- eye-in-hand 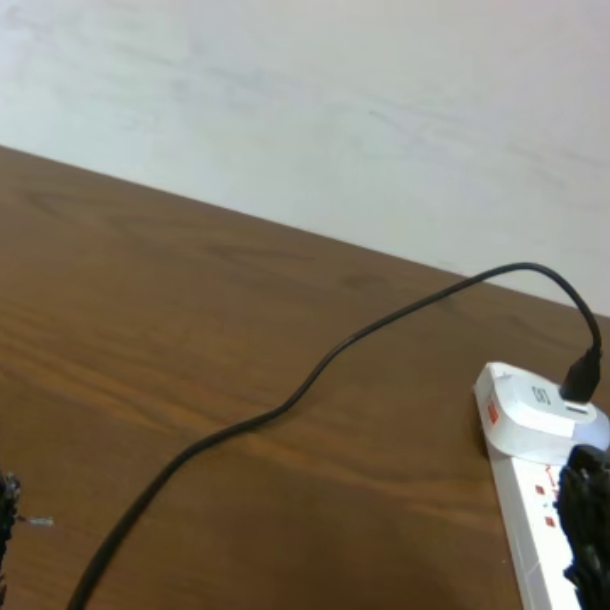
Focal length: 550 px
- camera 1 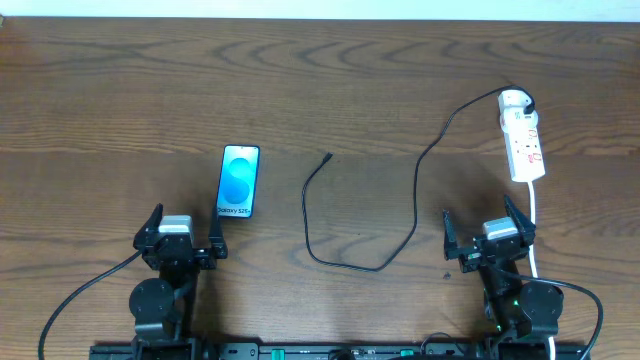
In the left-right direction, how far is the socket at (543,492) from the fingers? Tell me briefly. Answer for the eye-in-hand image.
Relative to the jaws, the side-to-side position of the socket at (543,492) is 15.4 cm right.

